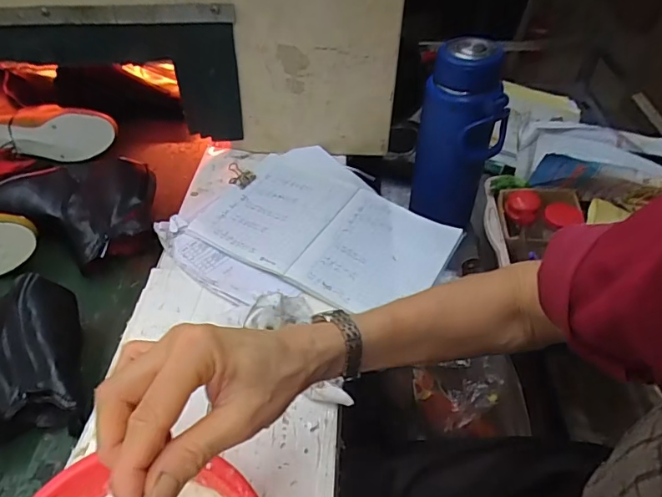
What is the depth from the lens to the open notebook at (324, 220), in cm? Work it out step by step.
Edges: (188, 227), (461, 234)
Real size across the view ~ 36.3 cm
Apparent size = sqrt((461 - 188)**2 + (234 - 227)**2) = 273 px
Focal length ~ 480 px
Depth = focal length * real size / apparent size = 480 * 36.3 / 273 = 63.8 cm
